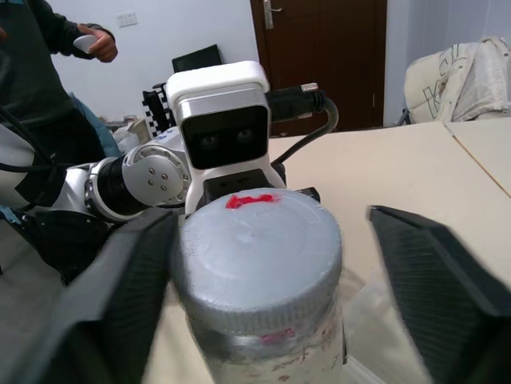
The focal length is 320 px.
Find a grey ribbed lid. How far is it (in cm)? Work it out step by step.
Pixel: (258, 266)
Endpoints: (173, 262), (341, 262)
Size in the image = 341 - 173 = 168 px
True size ~ 4.6 cm
Distance = focal length * true size / size in the image = 320 * 4.6 / 168 = 8.8 cm
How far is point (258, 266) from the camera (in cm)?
8.1
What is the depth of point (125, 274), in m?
0.065
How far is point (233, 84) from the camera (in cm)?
14.0
